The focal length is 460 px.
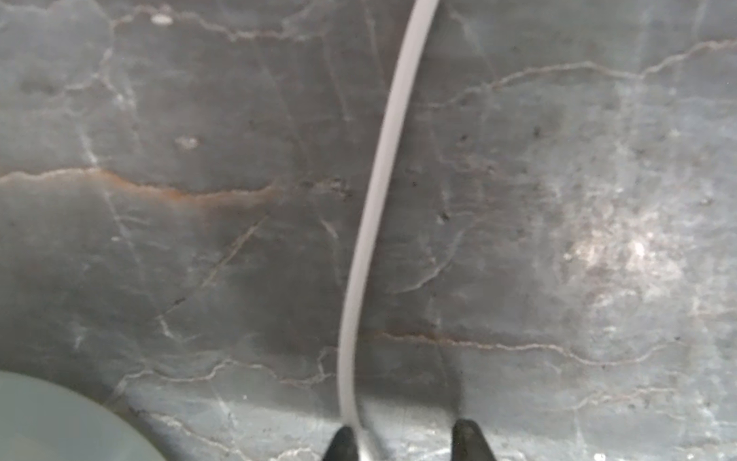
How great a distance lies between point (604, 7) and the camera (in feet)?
0.200

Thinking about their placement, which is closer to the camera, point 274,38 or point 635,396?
point 274,38

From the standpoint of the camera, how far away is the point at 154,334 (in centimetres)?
10.3

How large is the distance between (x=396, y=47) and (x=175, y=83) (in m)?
0.037

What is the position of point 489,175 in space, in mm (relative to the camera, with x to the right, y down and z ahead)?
(21, -9, 75)

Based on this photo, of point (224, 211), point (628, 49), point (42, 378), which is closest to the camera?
point (628, 49)

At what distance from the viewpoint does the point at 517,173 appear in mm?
74

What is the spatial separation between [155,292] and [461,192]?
0.065 metres

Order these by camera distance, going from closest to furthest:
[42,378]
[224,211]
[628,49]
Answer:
[628,49] < [224,211] < [42,378]

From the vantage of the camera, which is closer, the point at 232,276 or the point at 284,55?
the point at 284,55

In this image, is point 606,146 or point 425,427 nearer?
point 606,146

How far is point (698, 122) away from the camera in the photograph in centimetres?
6.6

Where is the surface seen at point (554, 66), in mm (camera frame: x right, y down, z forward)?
(28, -23, 66)

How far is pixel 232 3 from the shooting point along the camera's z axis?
0.227 ft

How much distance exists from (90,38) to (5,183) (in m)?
0.034

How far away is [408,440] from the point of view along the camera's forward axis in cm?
10.7

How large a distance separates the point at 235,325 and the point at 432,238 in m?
0.045

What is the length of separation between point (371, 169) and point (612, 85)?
4.0cm

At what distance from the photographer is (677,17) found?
0.197ft

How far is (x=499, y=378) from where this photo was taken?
0.095 metres

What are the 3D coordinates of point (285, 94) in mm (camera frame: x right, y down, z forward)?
(-13, -21, 74)

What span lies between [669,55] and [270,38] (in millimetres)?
60

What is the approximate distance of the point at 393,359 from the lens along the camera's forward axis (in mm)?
96
